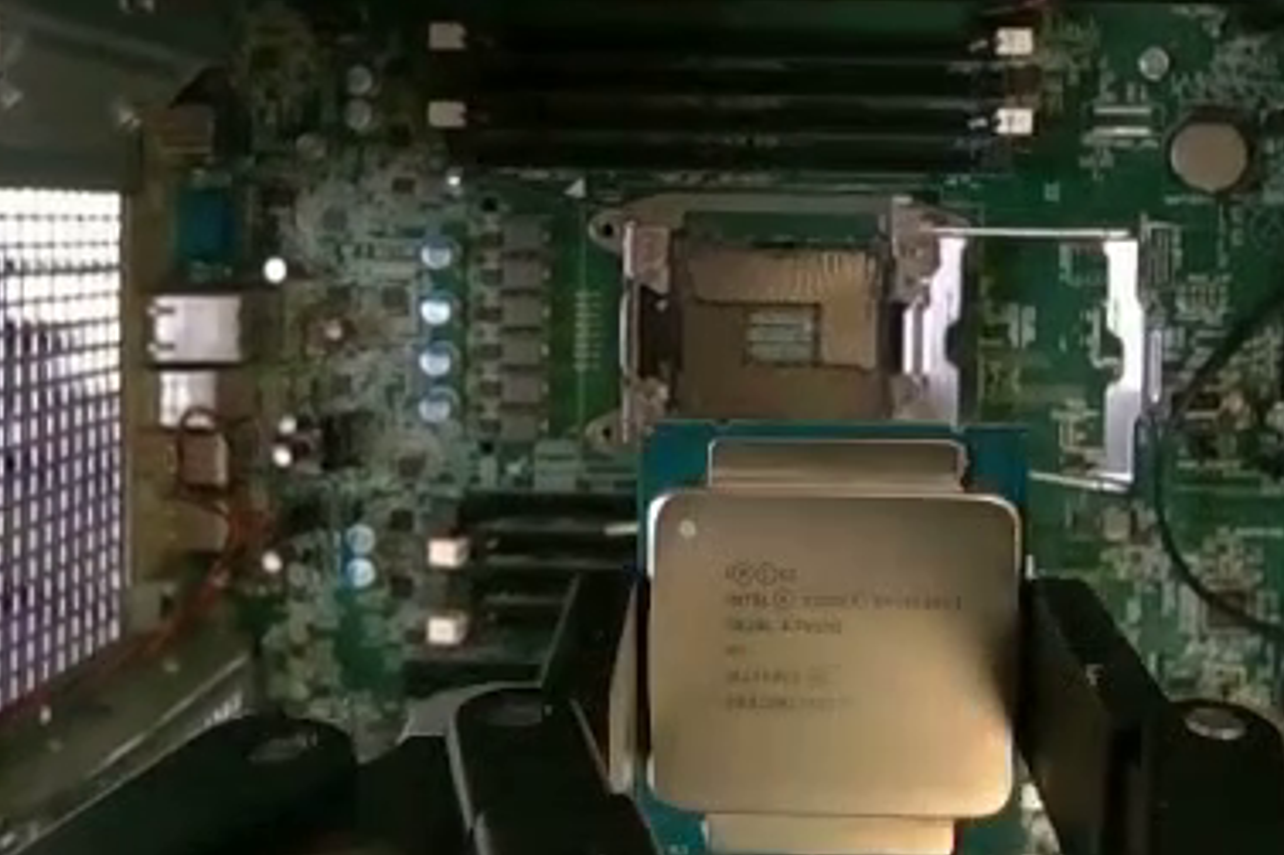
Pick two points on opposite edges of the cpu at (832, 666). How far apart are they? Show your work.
True size ≈ 4.4 cm
Opposite edges: (832, 430), (832, 849)
Apparent size = 849 - 430 = 419 px
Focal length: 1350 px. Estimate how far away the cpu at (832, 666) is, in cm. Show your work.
Distance = focal length · true size / apparent size = 1350 · 4.4 / 419 = 14.2 cm
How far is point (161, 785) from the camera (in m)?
0.096
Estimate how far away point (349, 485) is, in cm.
36.9
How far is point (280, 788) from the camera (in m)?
0.096
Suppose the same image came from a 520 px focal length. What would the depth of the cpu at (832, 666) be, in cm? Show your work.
Distance = focal length · true size / apparent size = 520 · 4.4 / 419 = 5.5 cm
